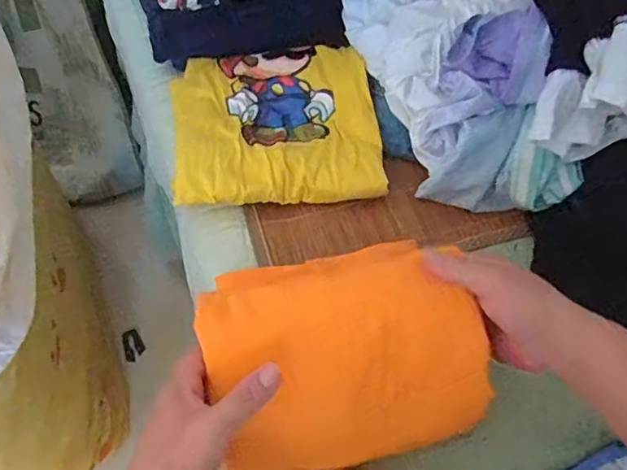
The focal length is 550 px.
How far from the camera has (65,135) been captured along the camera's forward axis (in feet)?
3.282

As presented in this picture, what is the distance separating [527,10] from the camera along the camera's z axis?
489 mm

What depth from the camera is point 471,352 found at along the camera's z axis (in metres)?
0.400

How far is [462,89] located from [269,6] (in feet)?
0.820

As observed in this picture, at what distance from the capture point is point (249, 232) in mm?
551

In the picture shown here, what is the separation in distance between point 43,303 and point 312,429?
1.208 ft

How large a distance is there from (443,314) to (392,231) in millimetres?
177

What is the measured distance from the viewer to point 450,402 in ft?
1.319

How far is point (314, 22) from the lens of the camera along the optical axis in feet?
2.046

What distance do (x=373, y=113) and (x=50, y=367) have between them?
17.44 inches

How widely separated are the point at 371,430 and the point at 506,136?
291 mm

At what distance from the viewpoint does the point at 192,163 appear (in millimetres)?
535

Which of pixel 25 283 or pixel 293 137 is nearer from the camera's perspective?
pixel 25 283

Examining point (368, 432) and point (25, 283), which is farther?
point (25, 283)

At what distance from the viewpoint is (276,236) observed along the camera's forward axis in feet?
1.802

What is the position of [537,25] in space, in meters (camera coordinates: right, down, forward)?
(0.190, -0.178, 0.478)

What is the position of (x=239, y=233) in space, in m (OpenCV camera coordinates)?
(-0.074, -0.001, 0.549)

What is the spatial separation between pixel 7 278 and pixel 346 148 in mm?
337

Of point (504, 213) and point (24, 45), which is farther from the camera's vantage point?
point (24, 45)

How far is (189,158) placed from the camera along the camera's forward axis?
1.761ft

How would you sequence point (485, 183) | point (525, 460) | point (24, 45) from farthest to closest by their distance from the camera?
point (24, 45)
point (485, 183)
point (525, 460)

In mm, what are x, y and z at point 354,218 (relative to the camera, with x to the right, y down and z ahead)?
(42, -17, 569)

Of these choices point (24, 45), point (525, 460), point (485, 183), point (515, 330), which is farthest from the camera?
point (24, 45)
